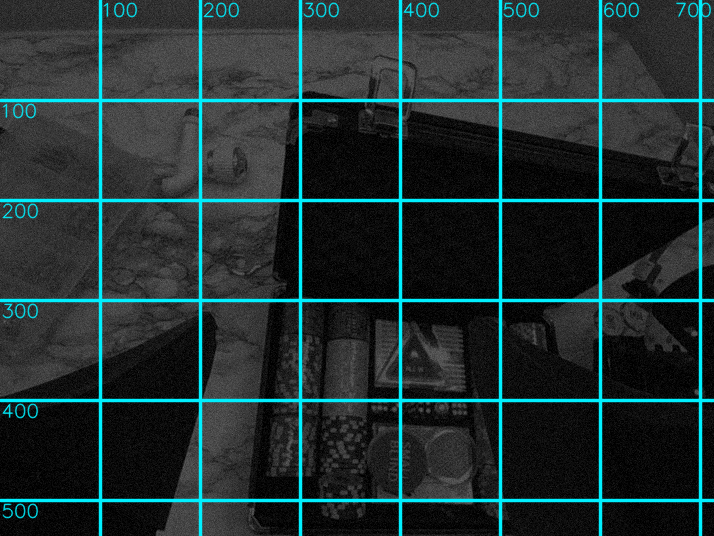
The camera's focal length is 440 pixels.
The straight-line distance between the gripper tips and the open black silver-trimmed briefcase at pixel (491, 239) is two hundred forty millimetres.
